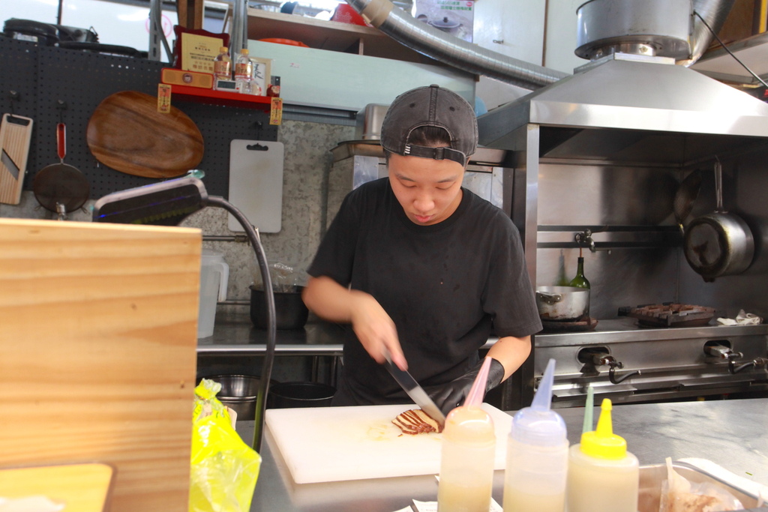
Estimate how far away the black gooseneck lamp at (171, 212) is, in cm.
68.6
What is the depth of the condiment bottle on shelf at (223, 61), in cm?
264.8
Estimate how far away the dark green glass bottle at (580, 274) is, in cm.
318.6
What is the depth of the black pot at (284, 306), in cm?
272.7
